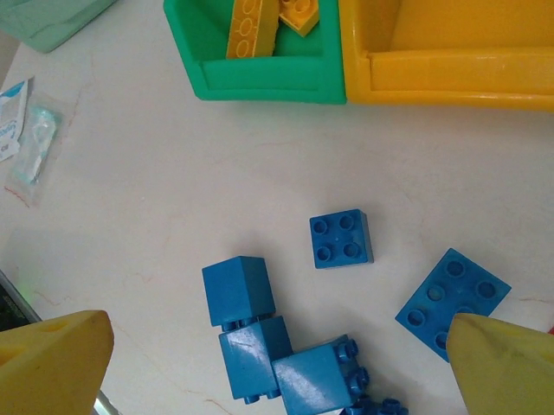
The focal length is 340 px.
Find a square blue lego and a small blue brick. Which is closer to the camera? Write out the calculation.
Square blue lego: pixel (459, 285), depth: about 17.0 cm
Small blue brick: pixel (253, 346), depth: about 20.1 cm
Comparison: 17.0 < 20.1
Closer: square blue lego
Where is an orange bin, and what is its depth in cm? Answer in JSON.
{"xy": [460, 52], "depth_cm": 16.3}
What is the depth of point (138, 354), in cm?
28.1
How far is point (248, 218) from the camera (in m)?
0.256
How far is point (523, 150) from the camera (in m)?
0.183
